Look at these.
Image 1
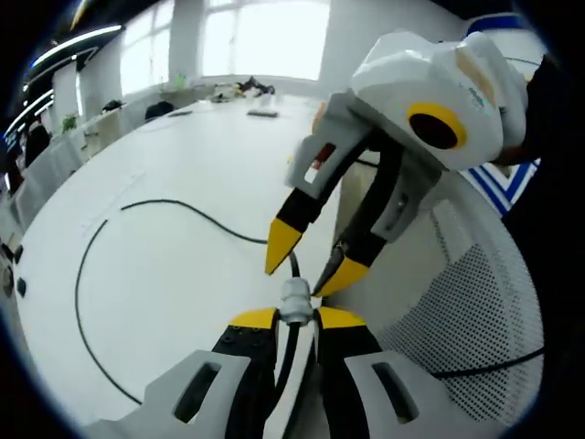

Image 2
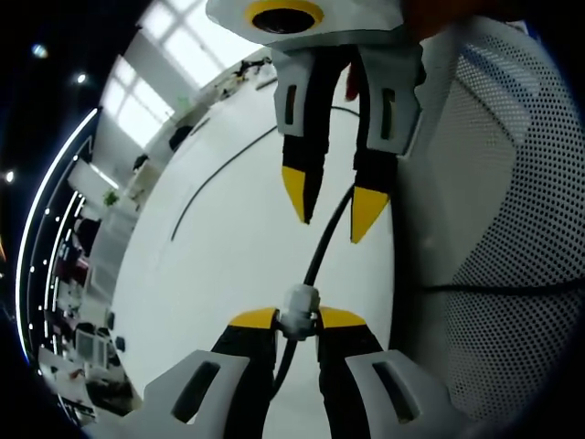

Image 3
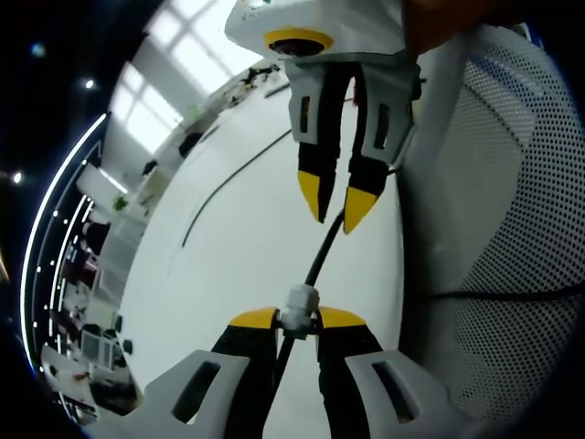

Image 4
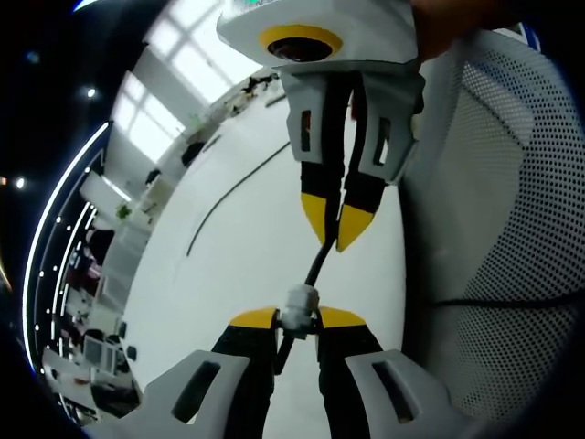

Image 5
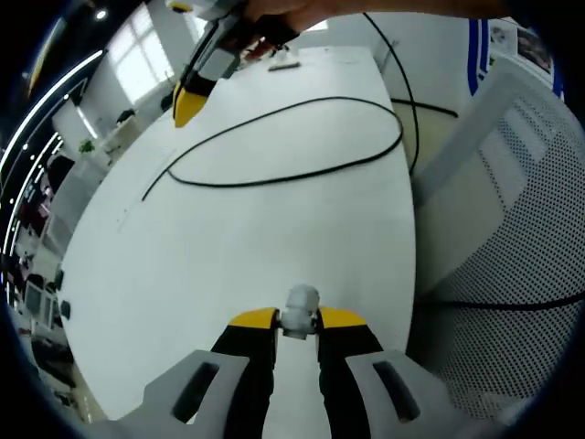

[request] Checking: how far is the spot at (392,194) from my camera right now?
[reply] ~9.2 in
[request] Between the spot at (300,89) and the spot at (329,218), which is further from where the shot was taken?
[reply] The spot at (300,89)
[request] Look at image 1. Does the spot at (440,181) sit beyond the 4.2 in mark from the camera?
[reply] Yes
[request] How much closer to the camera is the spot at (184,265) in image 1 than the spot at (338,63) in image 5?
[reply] 15.8 in
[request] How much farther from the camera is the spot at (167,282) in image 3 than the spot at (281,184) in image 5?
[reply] 6.4 in
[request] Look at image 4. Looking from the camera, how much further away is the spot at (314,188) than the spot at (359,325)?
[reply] ~2.0 in
